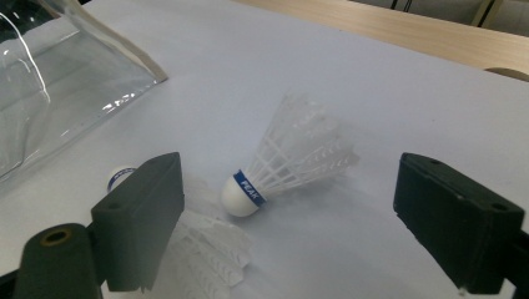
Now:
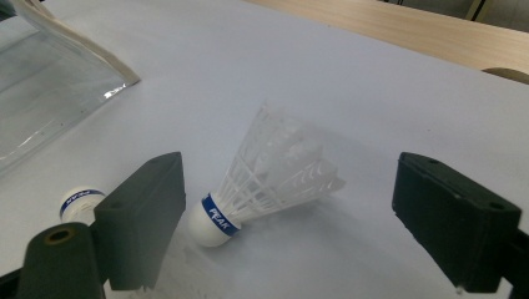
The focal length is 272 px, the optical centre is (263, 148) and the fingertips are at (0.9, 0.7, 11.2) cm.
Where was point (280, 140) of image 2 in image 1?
[304, 120]
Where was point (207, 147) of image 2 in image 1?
[232, 135]
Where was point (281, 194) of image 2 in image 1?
[303, 169]
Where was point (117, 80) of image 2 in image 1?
[148, 77]
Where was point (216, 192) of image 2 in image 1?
[246, 168]
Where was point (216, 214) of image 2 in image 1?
[247, 186]
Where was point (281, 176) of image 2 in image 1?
[304, 151]
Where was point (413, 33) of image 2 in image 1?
[419, 37]
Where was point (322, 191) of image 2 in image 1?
[340, 165]
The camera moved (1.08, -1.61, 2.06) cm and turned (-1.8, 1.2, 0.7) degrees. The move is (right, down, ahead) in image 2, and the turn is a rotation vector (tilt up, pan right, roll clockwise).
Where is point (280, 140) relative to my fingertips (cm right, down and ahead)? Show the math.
In image 1: (304, 120)
Lens distortion: small
Without the rotation = (304, 120) rotated by (1.8, -1.2, -0.7) degrees = (298, 111)
Disparity in y = 111 - 140 = -29 px
Pixels from centre = 111 - 148 = -37 px
Depth = (focal length · move down - pixels from centre · move ahead) / disparity = (272 · (-1.61) - (-37) · 2.06) / (-29) = (-437.92 - (-76.22)) / (-29) = -361.7 / (-29) = 12.5 cm
Right of the camera = (x - centre x) · depth / focal length = (280 - 263) · 12.5 / 272 = 0.8 cm
Down from the camera = (y - centre y) · depth / focal length = (140 - 148) · 12.5 / 272 = -0.4 cm
Offset = (right, down, depth) - fingertips = (0.8, -0.4, 12.5) - (0.9, 0.7, 11.2) = (-0.1, -1.1, 1.3) cm
Would closing now pinch that exact spot? no
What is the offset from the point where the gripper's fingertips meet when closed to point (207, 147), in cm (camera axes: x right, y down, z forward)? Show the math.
In image 1: (232, 135)
Lens distortion: small
Without the rotation = (232, 135) rotated by (1.8, -1.2, -0.7) degrees = (226, 127)
Disparity in y = 127 - 147 = -20 px
Pixels from centre = 127 - 148 = -21 px
Depth = (focal length · move down - pixels from centre · move ahead) / disparity = (272 · (-1.61) - (-21) · 2.06) / (-20) = (-437.92 - (-43.26)) / (-20) = -394.66 / (-20) = 19.7 cm
Right of the camera = (x - centre x) · depth / focal length = (207 - 263) · 19.7 / 272 = -4.1 cm
Down from the camera = (y - centre y) · depth / focal length = (147 - 148) · 19.7 / 272 = -0.1 cm
Offset = (right, down, depth) - fingertips = (-4.1, -0.1, 19.7) - (0.9, 0.7, 11.2) = (-5.0, -0.8, 8.5) cm
Would closing now pinch that exact spot? no
